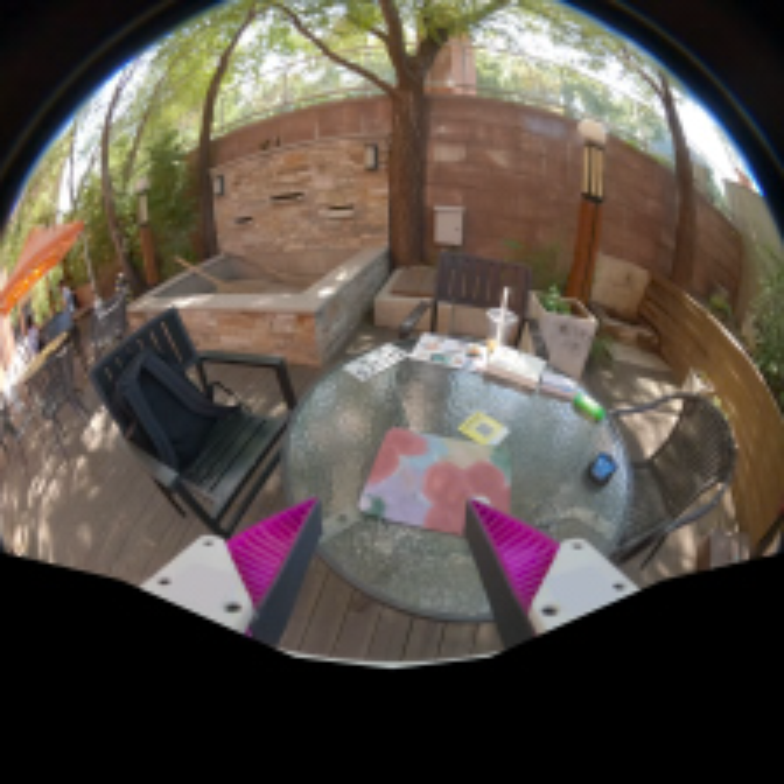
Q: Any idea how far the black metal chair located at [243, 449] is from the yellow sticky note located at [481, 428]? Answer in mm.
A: The distance is about 759 millimetres.
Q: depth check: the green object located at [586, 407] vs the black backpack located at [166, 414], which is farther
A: I'd go with the black backpack.
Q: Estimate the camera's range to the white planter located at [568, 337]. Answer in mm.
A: It's about 1775 millimetres away.
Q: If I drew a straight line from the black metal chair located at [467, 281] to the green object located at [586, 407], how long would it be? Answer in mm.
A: Approximately 959 millimetres.
